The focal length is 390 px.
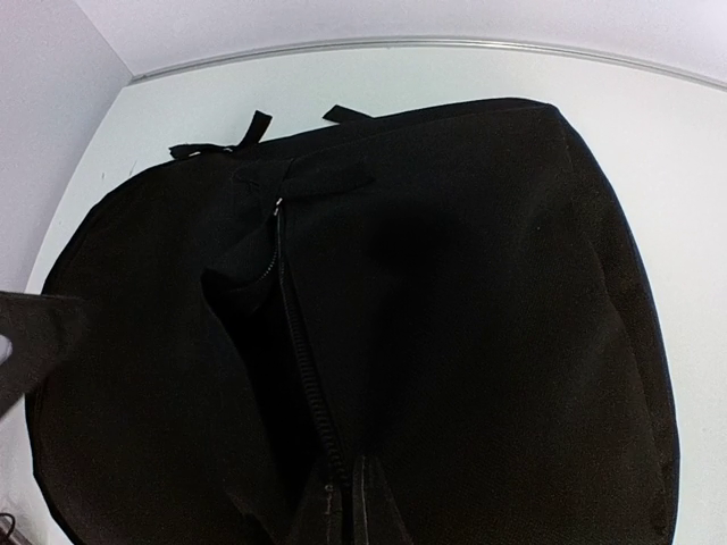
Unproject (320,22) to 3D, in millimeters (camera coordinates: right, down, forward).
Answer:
(-47, -344, 460)

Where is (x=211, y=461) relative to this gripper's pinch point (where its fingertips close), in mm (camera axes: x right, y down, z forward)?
(-80, 51, 92)

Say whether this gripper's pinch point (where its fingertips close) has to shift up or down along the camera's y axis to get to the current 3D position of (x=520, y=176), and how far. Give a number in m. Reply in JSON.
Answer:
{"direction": "up", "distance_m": 0.109}

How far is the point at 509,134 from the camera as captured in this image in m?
0.23

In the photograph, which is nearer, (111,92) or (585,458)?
(585,458)

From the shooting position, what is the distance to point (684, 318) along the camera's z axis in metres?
0.25

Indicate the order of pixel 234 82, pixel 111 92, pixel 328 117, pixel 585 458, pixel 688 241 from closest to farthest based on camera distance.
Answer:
pixel 585 458
pixel 688 241
pixel 328 117
pixel 234 82
pixel 111 92

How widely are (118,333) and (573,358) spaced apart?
278 millimetres

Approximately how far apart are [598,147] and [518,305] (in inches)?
10.20

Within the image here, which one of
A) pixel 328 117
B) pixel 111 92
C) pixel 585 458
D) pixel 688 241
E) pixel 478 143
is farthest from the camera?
pixel 111 92

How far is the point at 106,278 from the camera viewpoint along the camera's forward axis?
0.26 m

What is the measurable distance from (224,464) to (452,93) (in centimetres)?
40.1

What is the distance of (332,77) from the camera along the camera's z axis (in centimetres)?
43.6

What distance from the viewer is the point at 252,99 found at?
0.45 m

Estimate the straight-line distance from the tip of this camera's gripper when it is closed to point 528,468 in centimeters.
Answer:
9.4

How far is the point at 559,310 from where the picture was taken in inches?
7.19

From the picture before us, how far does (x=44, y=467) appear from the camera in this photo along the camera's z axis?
0.627ft

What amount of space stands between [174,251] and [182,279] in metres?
0.03

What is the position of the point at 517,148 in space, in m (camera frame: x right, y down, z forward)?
(0.100, -0.078, 0.220)

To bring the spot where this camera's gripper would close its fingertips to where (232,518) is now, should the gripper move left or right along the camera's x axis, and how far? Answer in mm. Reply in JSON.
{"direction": "left", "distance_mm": 67}

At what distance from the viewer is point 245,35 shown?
0.49 m

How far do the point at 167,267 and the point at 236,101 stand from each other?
30.0cm

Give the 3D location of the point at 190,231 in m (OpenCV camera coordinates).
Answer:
(-0.118, -0.030, 0.262)

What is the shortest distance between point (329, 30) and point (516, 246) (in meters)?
0.44

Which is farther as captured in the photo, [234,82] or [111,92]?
[111,92]

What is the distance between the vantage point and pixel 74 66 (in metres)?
0.46

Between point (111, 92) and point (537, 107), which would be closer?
point (537, 107)
